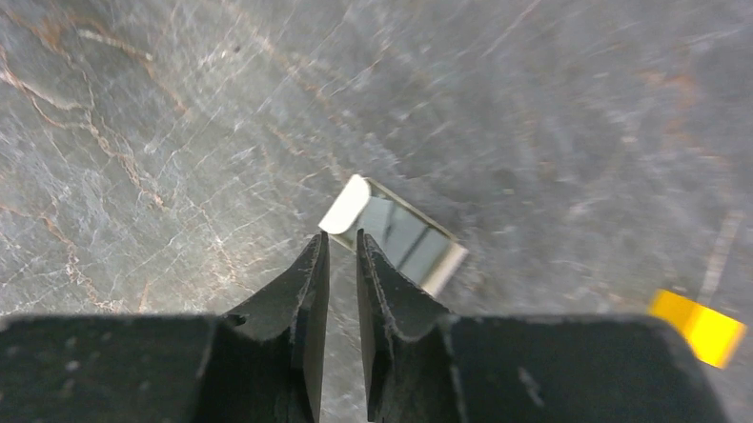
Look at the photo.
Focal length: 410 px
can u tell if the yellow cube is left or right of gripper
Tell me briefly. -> Right, no doubt.
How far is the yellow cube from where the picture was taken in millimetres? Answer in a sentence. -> It's about 201 millimetres away.
